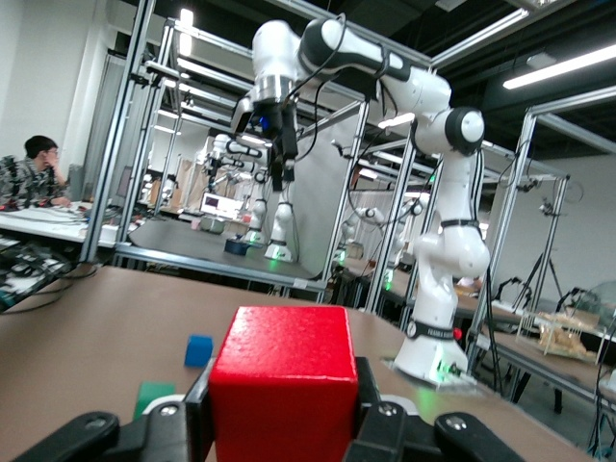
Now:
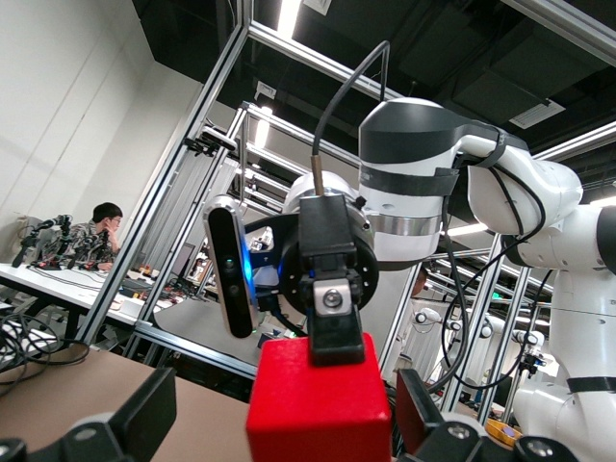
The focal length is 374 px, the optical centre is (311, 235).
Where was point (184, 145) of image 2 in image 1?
[131, 80]
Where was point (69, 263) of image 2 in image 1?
[25, 203]
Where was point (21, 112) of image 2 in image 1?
out of view
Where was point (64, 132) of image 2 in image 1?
out of view
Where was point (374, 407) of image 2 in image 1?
moved
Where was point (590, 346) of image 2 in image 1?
[451, 201]
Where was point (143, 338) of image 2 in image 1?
[125, 257]
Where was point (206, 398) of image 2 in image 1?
[198, 287]
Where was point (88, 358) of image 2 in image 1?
[98, 272]
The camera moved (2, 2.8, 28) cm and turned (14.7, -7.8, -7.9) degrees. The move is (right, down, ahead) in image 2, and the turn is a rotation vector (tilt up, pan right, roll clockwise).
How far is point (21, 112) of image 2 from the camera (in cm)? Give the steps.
Same point in image 1: out of view, so can't triangulate
Estimated depth ≈ 304.2 cm
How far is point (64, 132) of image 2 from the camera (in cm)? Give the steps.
Same point in image 1: out of view, so can't triangulate
Estimated depth ≈ 362.3 cm
